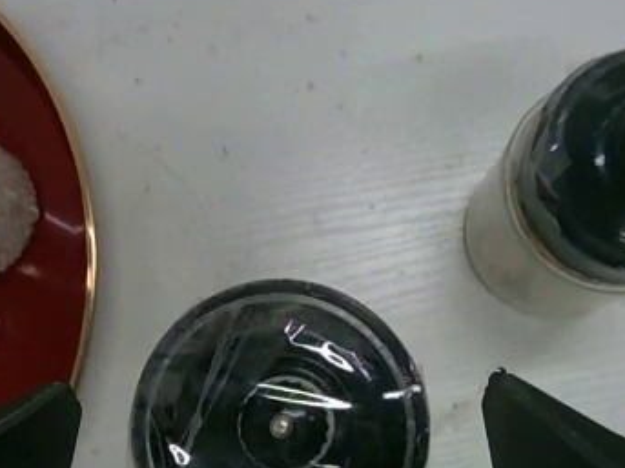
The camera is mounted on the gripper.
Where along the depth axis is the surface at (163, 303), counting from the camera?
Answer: 0.286 metres
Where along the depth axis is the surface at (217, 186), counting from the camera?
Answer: 0.294 metres
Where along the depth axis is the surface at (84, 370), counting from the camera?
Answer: 0.279 metres
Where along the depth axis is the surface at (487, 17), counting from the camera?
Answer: 0.302 metres
